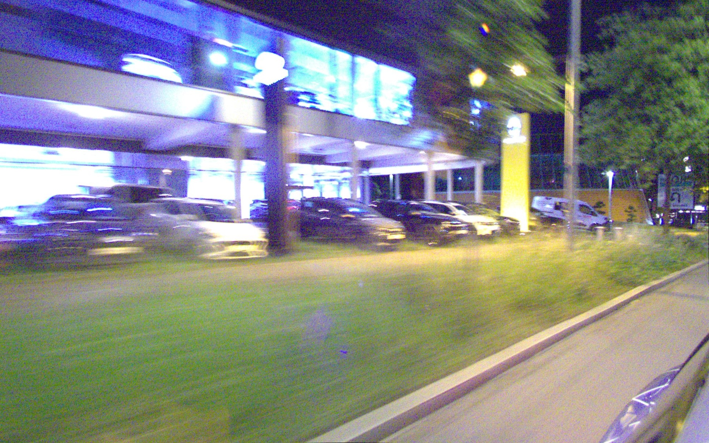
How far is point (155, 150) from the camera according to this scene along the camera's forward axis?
1988 centimetres

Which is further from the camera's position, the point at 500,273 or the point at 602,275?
the point at 602,275

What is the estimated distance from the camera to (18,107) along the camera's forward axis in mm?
12693

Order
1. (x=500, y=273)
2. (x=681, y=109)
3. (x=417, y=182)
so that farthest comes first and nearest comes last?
(x=417, y=182)
(x=681, y=109)
(x=500, y=273)

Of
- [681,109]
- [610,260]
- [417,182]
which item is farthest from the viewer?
[417,182]

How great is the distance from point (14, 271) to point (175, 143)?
12.3 meters

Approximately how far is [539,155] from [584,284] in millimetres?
50408

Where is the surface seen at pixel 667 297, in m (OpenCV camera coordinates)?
(6.02, 1.46, 6.95)

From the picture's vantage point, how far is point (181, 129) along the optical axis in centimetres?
1620

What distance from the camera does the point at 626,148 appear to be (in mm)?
13784

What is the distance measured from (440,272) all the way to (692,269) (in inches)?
348

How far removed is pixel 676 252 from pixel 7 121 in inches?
998

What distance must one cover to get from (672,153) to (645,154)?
154cm

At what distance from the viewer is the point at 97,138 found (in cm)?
1821

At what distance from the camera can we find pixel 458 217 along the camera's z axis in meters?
14.0

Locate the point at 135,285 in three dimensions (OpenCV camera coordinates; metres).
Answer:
(-3.63, 1.11, 6.21)

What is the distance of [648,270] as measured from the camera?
863 centimetres

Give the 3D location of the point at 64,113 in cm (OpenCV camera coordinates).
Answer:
(-1060, -371, 1361)

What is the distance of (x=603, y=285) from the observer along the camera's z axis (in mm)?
6886

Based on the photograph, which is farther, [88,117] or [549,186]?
[549,186]

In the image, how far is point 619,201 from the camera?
152 ft

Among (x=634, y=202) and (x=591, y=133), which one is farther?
(x=634, y=202)

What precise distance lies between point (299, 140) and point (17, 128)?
12449mm
